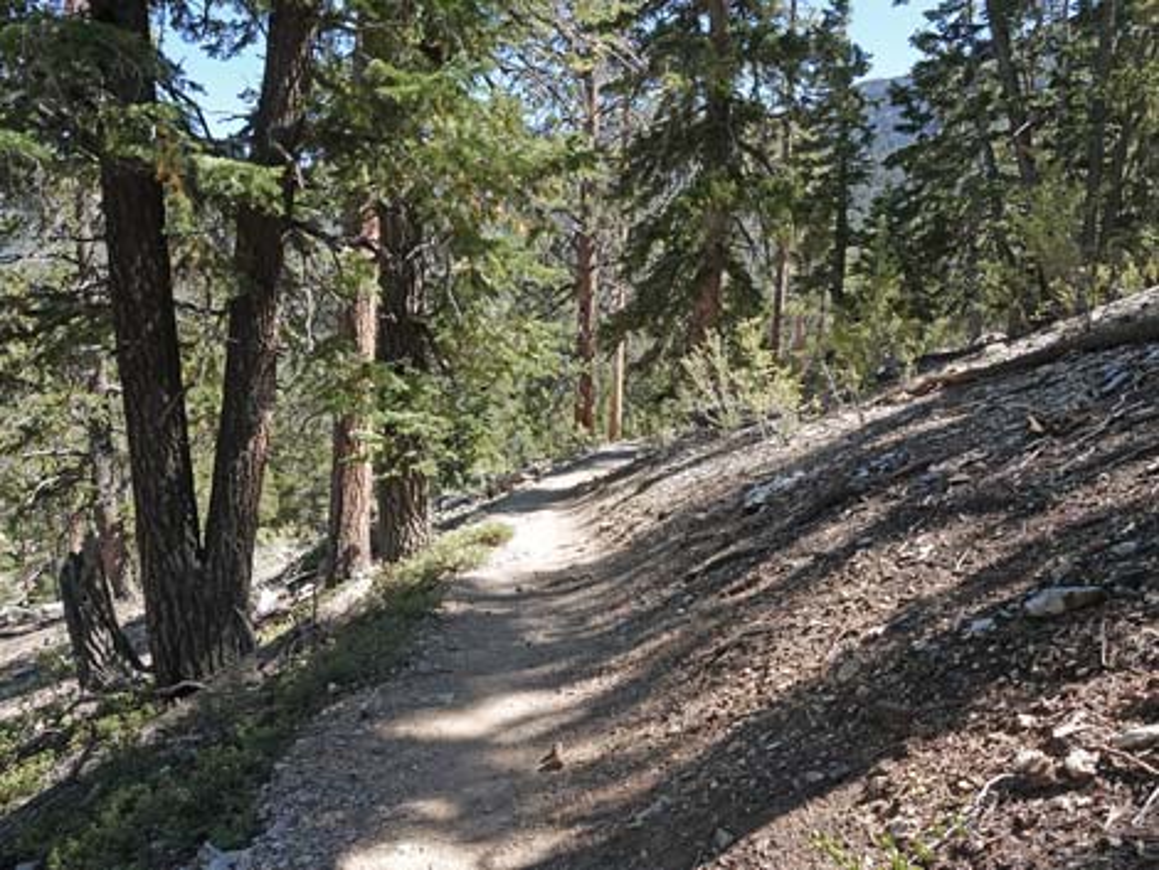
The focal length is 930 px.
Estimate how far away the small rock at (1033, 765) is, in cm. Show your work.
Edge pixels: (1012, 767), (1055, 767)
Physical size ≈ 13.2 cm
Size in the image = 1055 − 1012 = 43 px
Depth = focal length × physical size ÷ size in the image = 930 × 13.2 ÷ 43 = 285.5 cm
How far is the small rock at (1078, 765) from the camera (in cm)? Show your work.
Edge pixels: (1062, 764), (1098, 764)
Physical size ≈ 10.7 cm
Size in the image = 1098 − 1062 = 36 px
Depth = focal length × physical size ÷ size in the image = 930 × 10.7 ÷ 36 = 276.4 cm
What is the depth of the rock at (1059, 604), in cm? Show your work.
Edge pixels: (1023, 608), (1104, 590)
Physical size ≈ 31.7 cm
Size in the image = √((1104 − 1023)² + (608 − 590)²) = 83 px
Depth = focal length × physical size ÷ size in the image = 930 × 31.7 ÷ 83 = 355.2 cm
